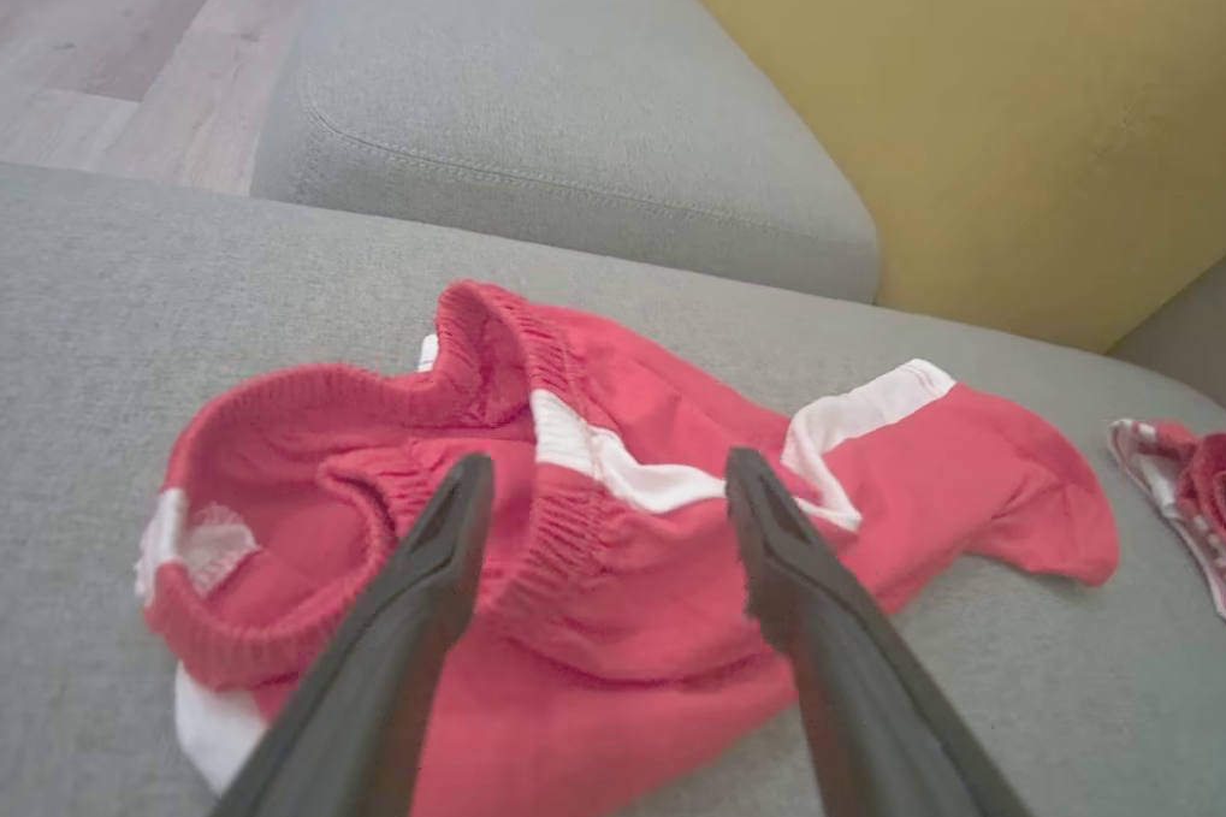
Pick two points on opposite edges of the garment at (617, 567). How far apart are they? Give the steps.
True size ≈ 13.5 cm
Endpoints: (483, 283), (708, 760)
Size in the image = √((708 − 483)² + (760 − 283)²) = 527 px
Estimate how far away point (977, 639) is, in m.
0.211
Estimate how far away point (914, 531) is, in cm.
19.9
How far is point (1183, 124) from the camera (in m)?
0.438
